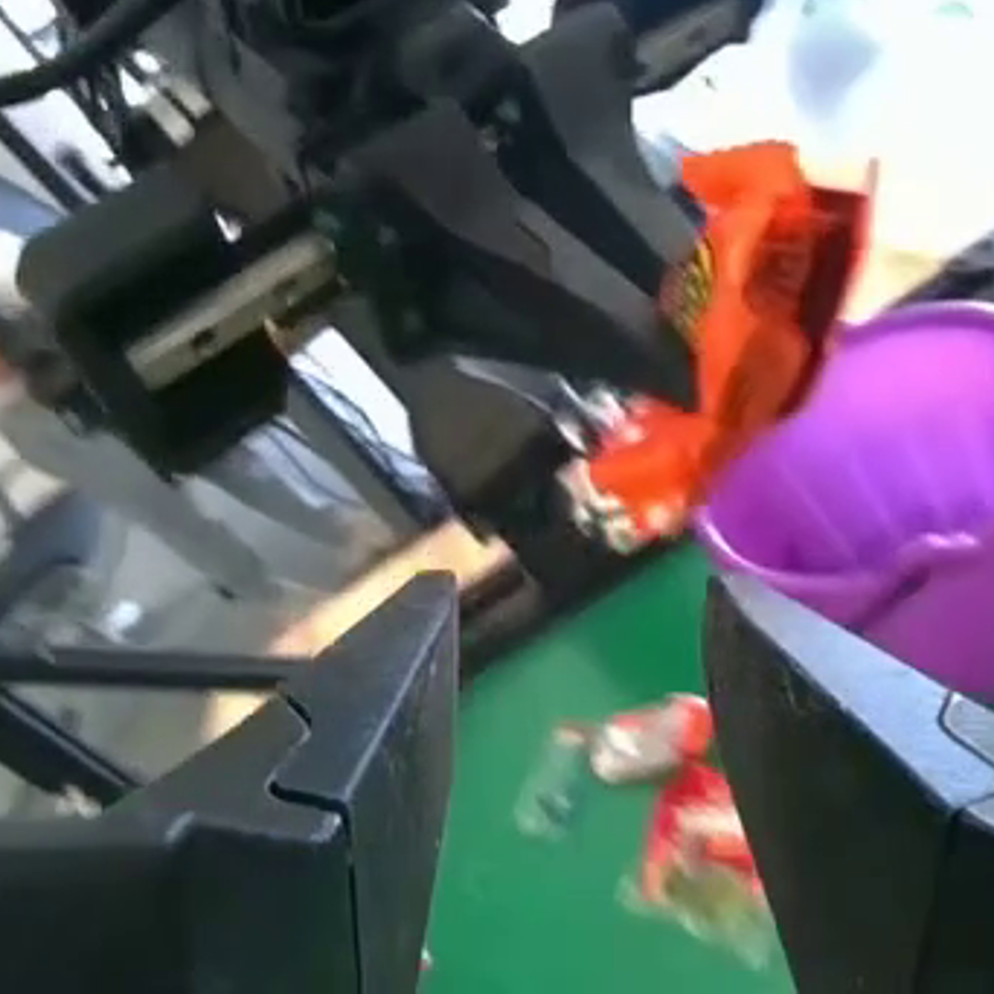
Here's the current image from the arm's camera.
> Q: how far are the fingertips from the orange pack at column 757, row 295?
7.3 centimetres
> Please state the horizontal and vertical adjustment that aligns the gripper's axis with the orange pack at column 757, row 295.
right 3.0 centimetres and up 2.7 centimetres
